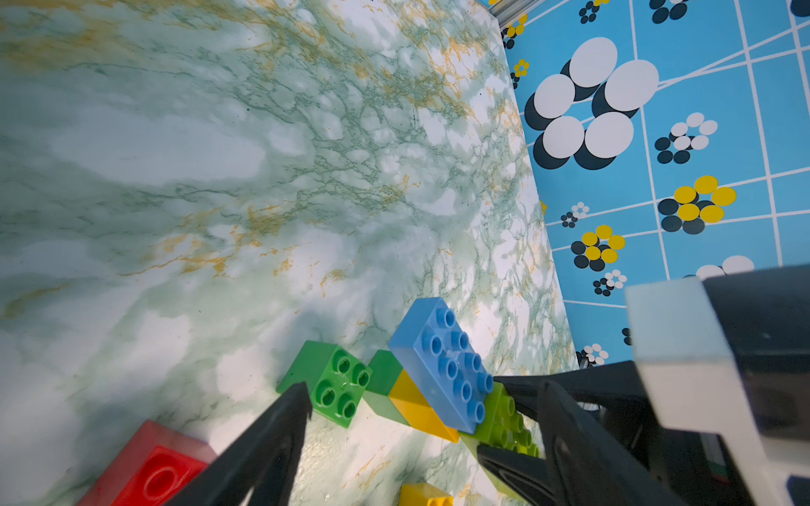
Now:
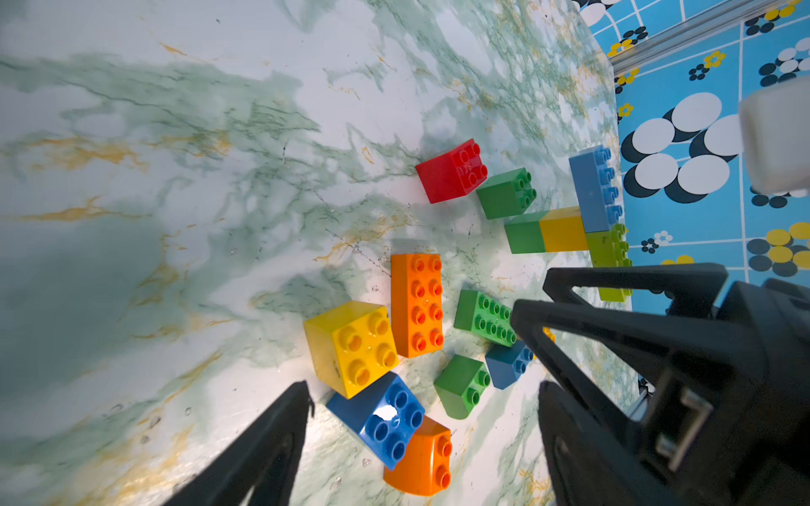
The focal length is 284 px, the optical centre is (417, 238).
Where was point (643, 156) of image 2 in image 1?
[548, 121]
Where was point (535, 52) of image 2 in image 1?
[362, 70]
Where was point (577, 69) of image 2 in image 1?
[444, 53]
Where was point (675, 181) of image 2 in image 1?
[583, 146]
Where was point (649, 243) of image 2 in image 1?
[568, 217]
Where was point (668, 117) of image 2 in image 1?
[566, 71]
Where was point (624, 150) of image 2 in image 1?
[528, 116]
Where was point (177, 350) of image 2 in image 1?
out of view
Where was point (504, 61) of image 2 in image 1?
[297, 125]
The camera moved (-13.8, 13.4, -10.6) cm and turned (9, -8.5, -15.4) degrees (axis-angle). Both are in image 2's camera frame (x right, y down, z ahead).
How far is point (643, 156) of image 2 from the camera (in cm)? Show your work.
In image 1: (548, 121)
Lens distortion: small
Corrected for the turn = (548, 121) rotated by (-9, 8.5, 15.4) degrees = (618, 208)
Parallax in y = 208 - 156 = 52 px
Pixels from centre = 208 - 238 = -30 px
Depth = (focal length * move down - pixels from centre * move ahead) / parallax = (284 * 13.4 - (-30) * (-10.6)) / 52 = (3805.6 - 318) / 52 = 3487.6 / 52 = 67.1 cm
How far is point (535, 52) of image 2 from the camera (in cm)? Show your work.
In image 1: (362, 70)
Lens distortion: small, but non-square pixels can throw off triangulation
Depth by eye: about 39.2 cm
